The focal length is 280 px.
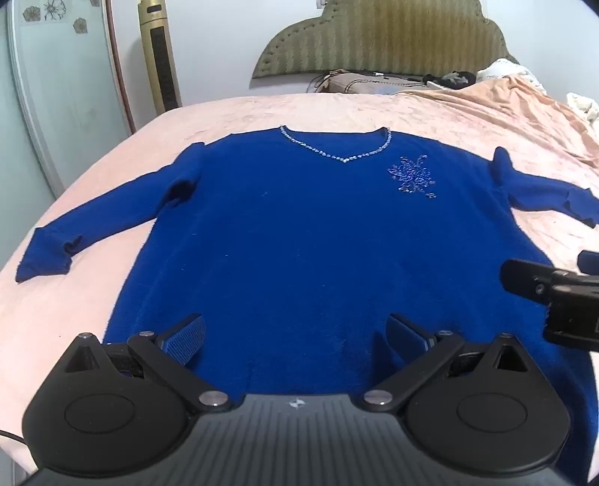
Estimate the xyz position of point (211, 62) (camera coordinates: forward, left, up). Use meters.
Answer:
(1.206, 0.458, 0.995)

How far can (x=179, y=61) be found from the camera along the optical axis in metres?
1.16

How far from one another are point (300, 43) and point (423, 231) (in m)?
1.42

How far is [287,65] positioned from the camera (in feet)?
4.13

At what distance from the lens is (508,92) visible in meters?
0.60

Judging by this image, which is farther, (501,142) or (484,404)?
(501,142)

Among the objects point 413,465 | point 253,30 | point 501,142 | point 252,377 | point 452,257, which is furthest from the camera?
point 253,30

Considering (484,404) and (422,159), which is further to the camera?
(422,159)

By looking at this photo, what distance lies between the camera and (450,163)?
354 millimetres

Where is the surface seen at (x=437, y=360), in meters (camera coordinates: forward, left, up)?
(0.074, -0.044, -0.035)

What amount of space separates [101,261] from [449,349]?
0.30 m

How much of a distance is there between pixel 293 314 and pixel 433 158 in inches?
12.92

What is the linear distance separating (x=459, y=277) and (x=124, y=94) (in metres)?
1.72

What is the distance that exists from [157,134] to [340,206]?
1.584ft

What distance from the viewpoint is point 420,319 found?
0.17 m

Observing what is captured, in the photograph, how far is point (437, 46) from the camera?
3.978 feet

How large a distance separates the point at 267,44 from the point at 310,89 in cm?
36.0

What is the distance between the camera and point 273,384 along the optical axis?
14.5 centimetres

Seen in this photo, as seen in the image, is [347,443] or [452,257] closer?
[347,443]

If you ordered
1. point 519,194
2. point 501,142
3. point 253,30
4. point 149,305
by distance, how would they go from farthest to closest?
point 253,30 > point 501,142 > point 519,194 > point 149,305

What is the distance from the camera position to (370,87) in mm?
967

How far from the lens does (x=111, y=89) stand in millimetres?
1053

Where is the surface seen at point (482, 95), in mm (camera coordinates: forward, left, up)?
(668, -614, 506)
